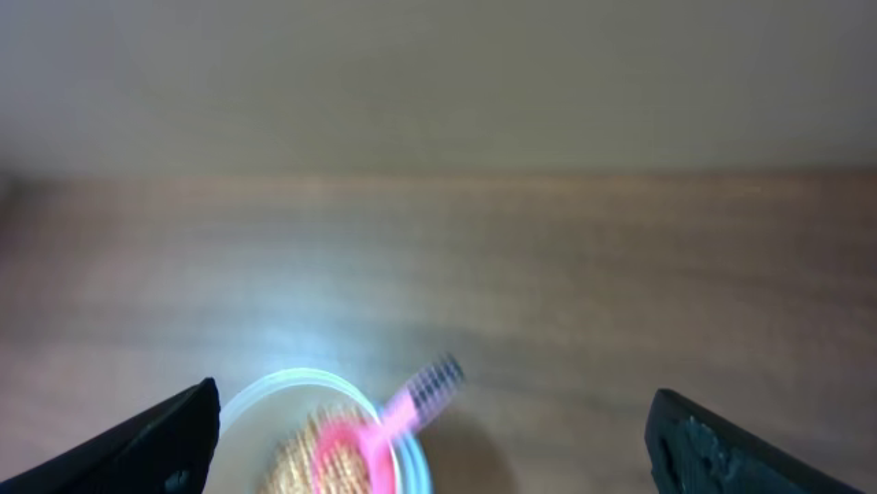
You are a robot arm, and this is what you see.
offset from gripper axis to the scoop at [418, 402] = 1.1 cm left and 13.6 cm down
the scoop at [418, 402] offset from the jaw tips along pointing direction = 14.4 cm
